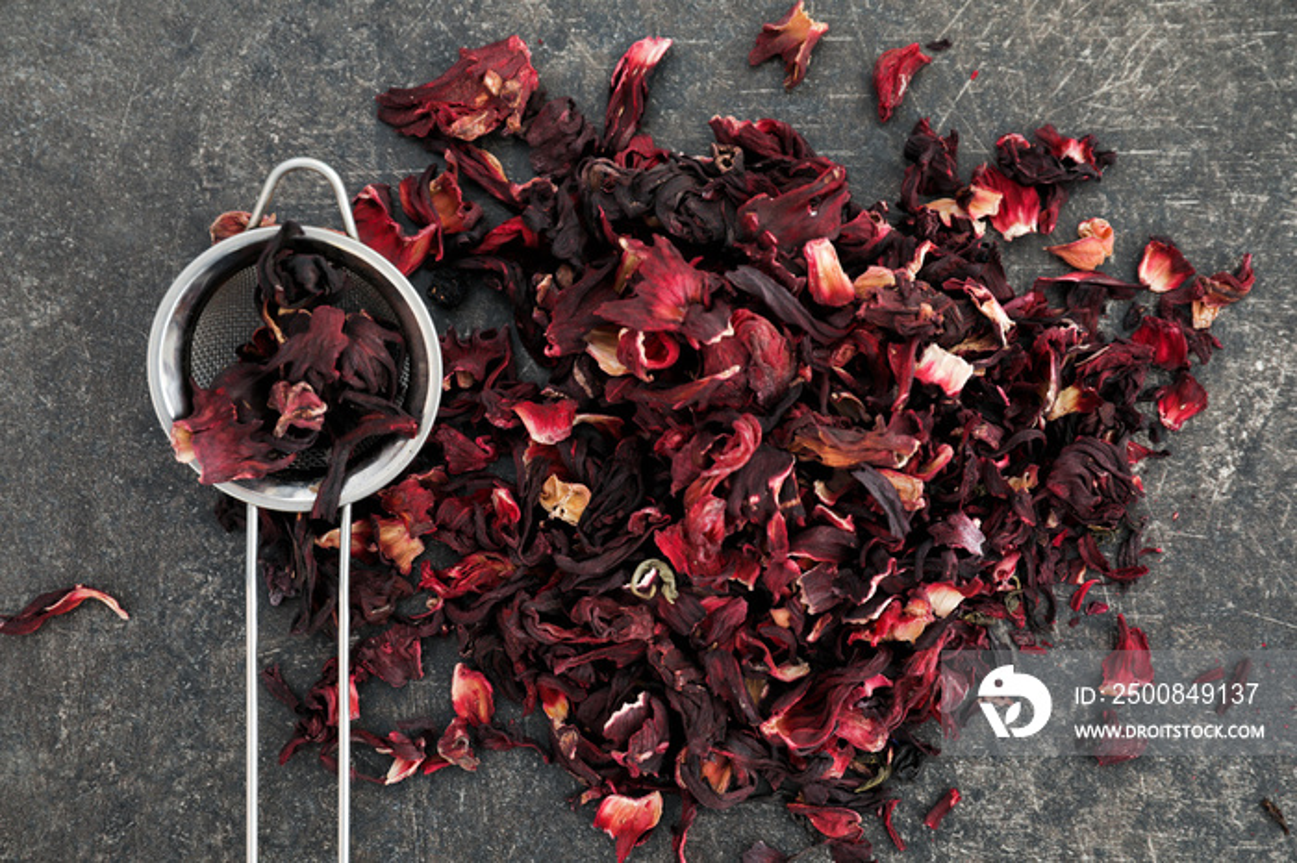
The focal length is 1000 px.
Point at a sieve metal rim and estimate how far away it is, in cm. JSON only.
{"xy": [178, 387], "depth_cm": 22.5}
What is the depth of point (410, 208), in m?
0.256
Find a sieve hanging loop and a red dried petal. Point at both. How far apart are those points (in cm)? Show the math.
Sieve hanging loop: at (317, 171), depth: about 24.2 cm
Red dried petal: at (467, 95), depth: about 25.6 cm
Gap across the image: about 4.1 cm
Depth gap = 25.6 - 24.2 = 1.4 cm
Total distance = sqrt(gap across the image^2 + depth gap^2) = sqrt(4.1^2 + 1.4^2) = 4.3 cm
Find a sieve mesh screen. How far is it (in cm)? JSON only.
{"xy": [245, 321], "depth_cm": 23.9}
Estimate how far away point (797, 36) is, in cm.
26.0
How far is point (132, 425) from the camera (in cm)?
25.8
